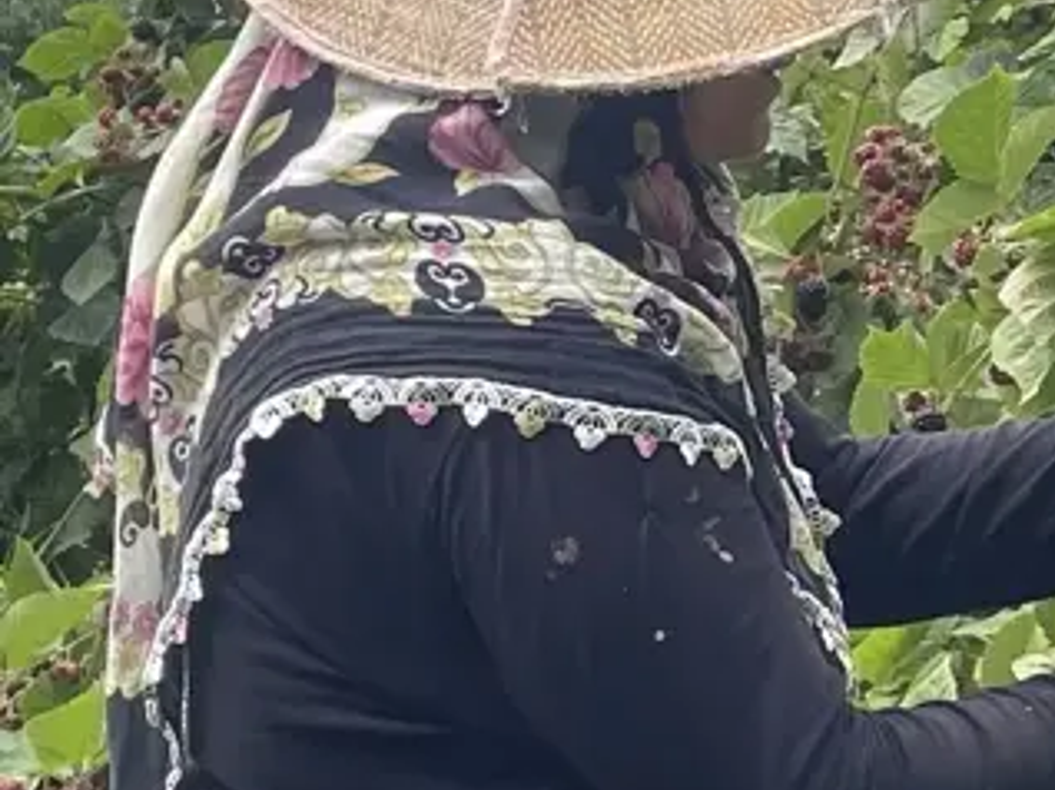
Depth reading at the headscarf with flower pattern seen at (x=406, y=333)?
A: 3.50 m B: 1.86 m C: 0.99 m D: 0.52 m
B
